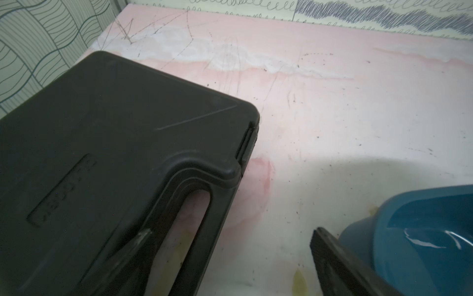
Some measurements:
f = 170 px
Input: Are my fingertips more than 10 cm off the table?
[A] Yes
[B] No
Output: [B] No
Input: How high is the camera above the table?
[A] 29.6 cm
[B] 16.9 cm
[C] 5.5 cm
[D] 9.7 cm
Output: [B] 16.9 cm
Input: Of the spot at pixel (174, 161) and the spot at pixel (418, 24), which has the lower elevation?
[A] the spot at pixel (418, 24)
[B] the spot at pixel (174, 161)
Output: [A] the spot at pixel (418, 24)
